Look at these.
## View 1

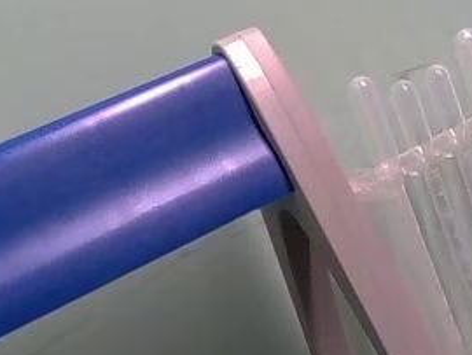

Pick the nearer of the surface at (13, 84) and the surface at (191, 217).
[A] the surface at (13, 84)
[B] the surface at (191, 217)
B
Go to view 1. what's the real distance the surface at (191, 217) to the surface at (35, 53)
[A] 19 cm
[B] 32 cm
A
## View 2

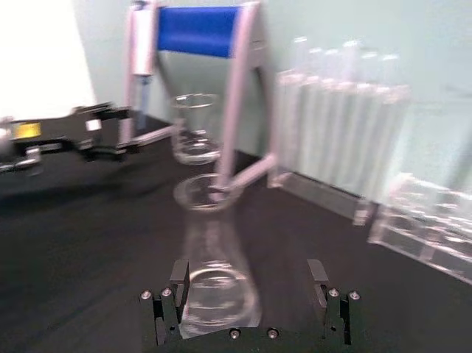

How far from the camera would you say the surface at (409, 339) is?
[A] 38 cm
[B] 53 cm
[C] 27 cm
C
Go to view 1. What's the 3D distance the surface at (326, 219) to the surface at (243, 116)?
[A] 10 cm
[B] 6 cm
B
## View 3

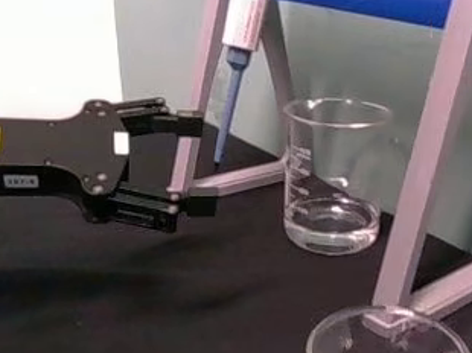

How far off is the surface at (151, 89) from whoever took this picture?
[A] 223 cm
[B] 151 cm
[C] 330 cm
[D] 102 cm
D
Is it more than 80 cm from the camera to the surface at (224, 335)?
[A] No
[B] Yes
A
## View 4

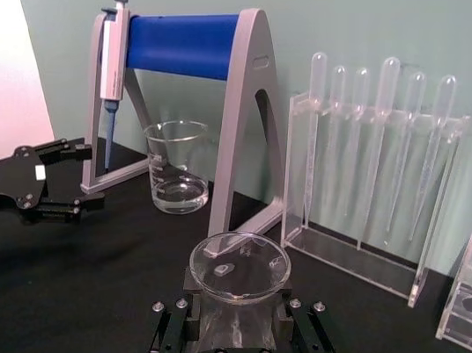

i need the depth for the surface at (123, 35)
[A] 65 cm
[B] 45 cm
B
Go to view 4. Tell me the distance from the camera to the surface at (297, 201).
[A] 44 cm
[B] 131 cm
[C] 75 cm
A
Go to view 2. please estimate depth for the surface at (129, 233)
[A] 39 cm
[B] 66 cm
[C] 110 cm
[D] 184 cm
A
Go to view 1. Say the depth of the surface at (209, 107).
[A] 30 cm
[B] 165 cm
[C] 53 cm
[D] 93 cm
A
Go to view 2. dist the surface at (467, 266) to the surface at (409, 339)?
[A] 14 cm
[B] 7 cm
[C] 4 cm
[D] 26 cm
A
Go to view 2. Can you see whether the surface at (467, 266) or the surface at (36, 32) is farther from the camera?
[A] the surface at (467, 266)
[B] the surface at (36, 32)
B
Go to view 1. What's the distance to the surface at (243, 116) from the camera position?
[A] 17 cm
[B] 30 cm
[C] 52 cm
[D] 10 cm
B
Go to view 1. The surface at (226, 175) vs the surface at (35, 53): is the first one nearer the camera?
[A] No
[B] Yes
B
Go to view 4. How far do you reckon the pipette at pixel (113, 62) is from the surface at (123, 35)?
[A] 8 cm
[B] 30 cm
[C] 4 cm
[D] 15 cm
C
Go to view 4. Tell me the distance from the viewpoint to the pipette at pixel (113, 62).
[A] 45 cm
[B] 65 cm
A
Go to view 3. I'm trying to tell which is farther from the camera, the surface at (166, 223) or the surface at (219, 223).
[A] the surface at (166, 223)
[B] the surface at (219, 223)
B
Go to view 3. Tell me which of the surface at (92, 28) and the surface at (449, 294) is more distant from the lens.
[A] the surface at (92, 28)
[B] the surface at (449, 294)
A
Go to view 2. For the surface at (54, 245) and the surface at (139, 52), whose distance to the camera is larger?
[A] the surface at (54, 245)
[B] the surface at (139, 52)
B
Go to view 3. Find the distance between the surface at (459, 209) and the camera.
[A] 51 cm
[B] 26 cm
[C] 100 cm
A
